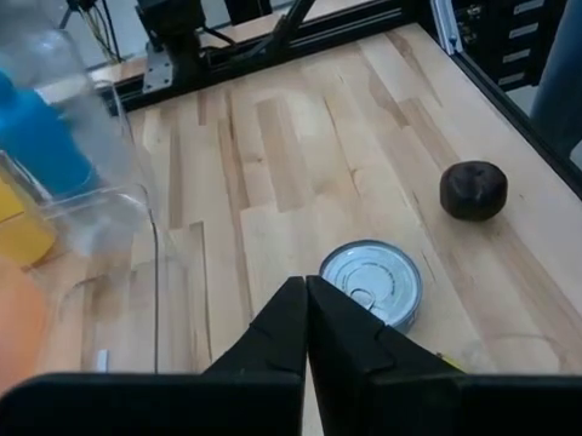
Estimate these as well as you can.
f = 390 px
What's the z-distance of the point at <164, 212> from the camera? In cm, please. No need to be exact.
Approximately 47 cm
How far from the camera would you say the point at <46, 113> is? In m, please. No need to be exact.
Approximately 0.44 m
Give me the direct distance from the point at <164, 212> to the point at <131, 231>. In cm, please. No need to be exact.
Approximately 4 cm
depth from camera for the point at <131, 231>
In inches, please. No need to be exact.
Approximately 18 in
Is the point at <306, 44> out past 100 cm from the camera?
No
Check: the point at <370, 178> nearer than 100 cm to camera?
Yes
